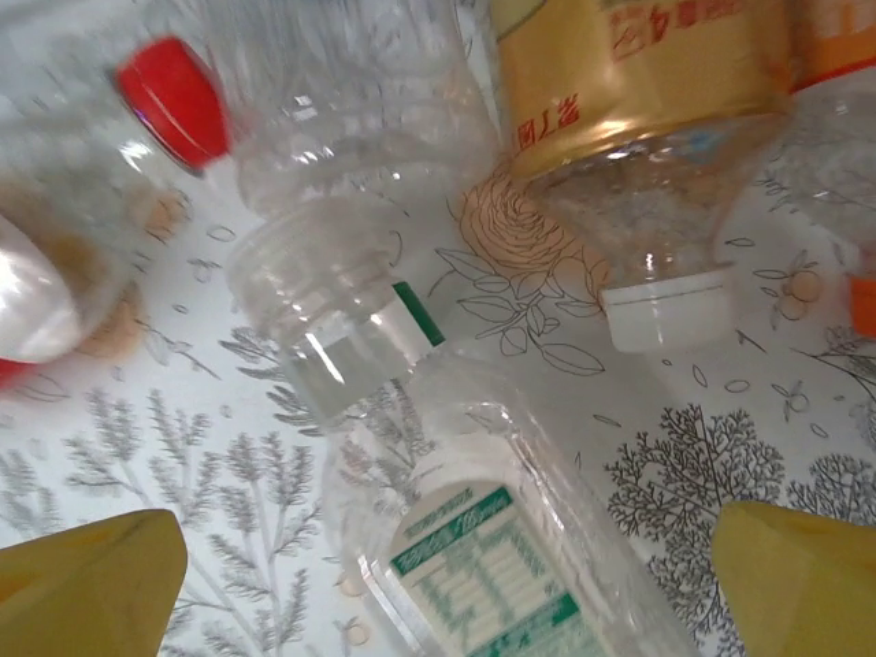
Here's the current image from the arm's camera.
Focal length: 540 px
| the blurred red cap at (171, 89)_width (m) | 0.020 |
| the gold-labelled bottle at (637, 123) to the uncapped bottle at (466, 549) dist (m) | 0.093 |
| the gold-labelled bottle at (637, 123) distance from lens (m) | 0.105 |
